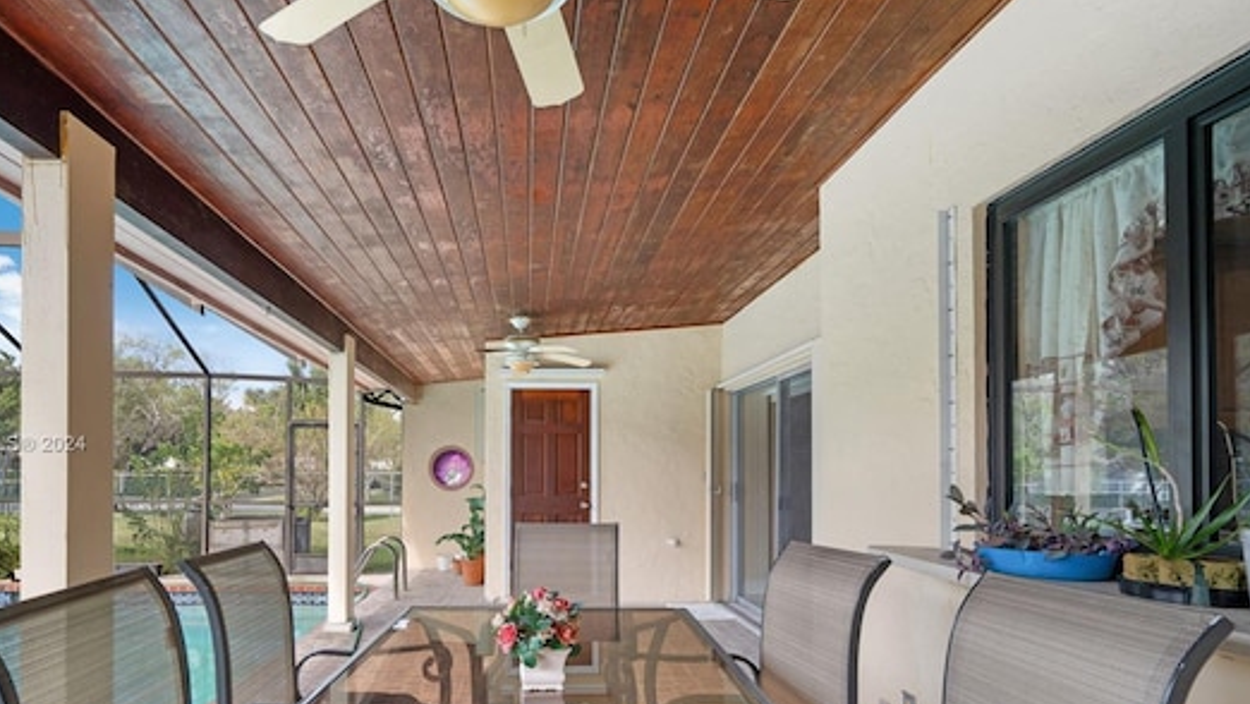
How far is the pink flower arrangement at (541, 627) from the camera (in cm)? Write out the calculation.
Edges: (493, 627), (579, 627)
True size ≈ 22.6 cm
Size in pixels = 579 − 493 = 86 px
Focal length ≈ 690 px
Distance from the camera = focal length × true size / size in pixels = 690 × 22.6 / 86 = 181.3 cm
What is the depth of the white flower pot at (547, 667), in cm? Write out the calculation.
Edges: (518, 670), (565, 670)
True size ≈ 12.7 cm
Size in pixels = 565 − 518 = 47 px
Distance from the camera = focal length × true size / size in pixels = 690 × 12.7 / 47 = 186.4 cm
